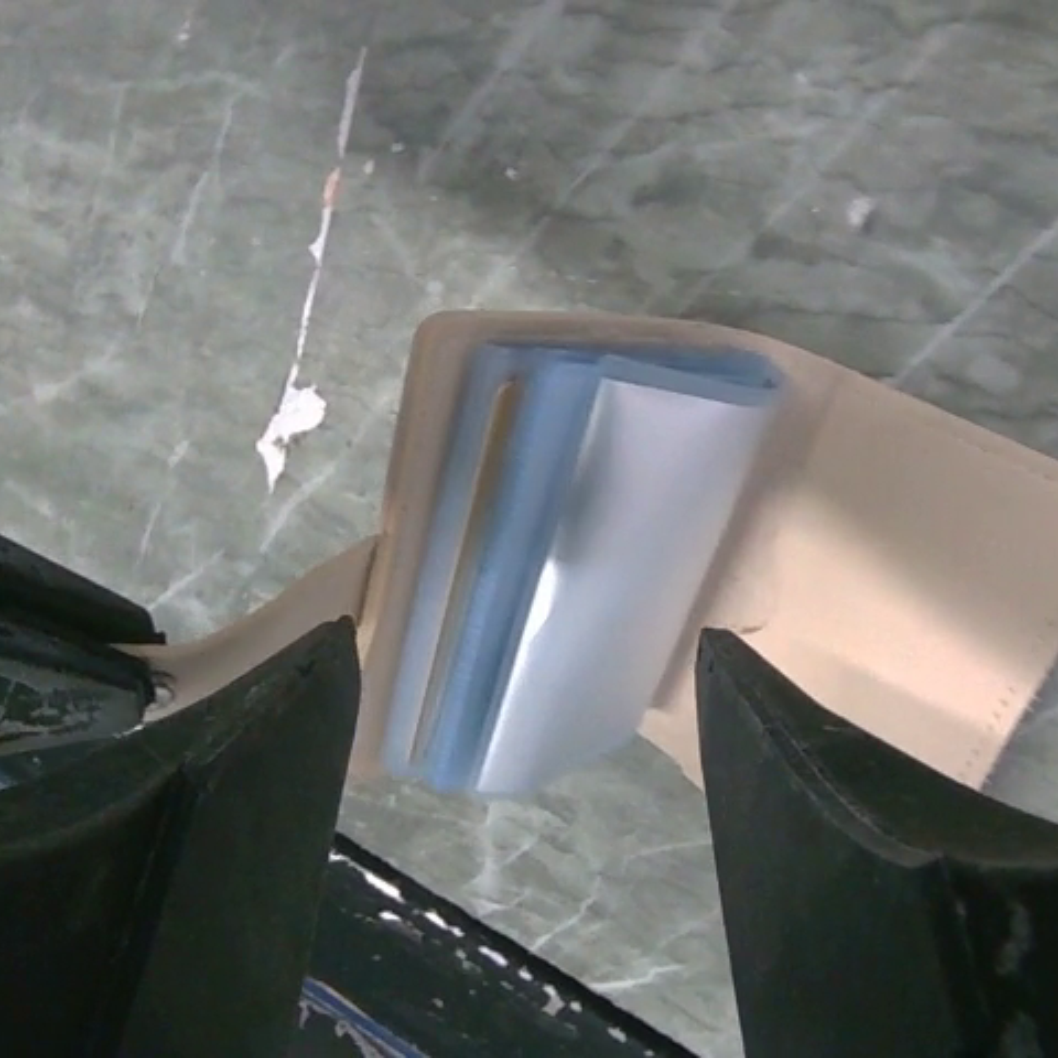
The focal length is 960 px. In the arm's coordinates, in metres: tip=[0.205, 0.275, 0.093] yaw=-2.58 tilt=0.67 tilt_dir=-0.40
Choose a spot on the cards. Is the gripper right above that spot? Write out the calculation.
Cards: at (624, 574)
Going straight down, the gripper lands at: (592, 581)
Offset right in the image ≈ 0.003 m
Offset up in the image ≈ -0.001 m
Image right, in the arm's axes = (cos(yaw), sin(yaw)) = (cos(-2.58), sin(-2.58)) = (-0.846, -0.533)
Image up, in the arm's axes = (-sin(yaw), cos(yaw)) = (0.533, -0.846)
Move = offset right · image right + offset up · image up = 0.003 · (-0.846, -0.533) + (-0.001) · (0.533, -0.846) = (-0.003, -0.001) m
Goal = tip + move = (0.205, 0.275) + (-0.003, -0.001) = (0.202, 0.274) m
Distance to move = √((-0.003)² + (-0.001)²) = 0.003 m
Lined up (within 0.02 m)? 0.003 < 0.02, so yes
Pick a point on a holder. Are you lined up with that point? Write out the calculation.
Holder: at (931, 563)
Going straight down, the gripper lands at: (592, 581)
Offset right in the image ≈ 0.055 m
Offset up in the image ≈ -0.007 m
Image right, in the arm's axes = (cos(yaw), sin(yaw)) = (cos(-2.58), sin(-2.58)) = (-0.846, -0.533)
Image up, in the arm's axes = (-sin(yaw), cos(yaw)) = (0.533, -0.846)
Move = offset right · image right + offset up · image up = 0.055 · (-0.846, -0.533) + (-0.007) · (0.533, -0.846) = (-0.050, -0.023) m
Goal = tip + move = (0.205, 0.275) + (-0.050, -0.023) = (0.155, 0.252) m
Distance to move = √((-0.050)² + (-0.023)²) = 0.055 m
Lined up (within 0.02 m)? 0.055 ≥ 0.02, so no
